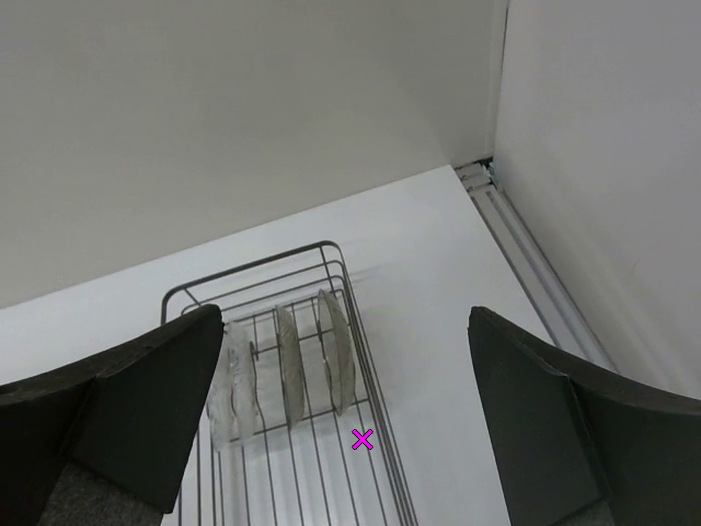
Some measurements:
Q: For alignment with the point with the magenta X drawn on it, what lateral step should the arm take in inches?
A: 0.3 right
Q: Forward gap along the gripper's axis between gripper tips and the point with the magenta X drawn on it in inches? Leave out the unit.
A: 3.5
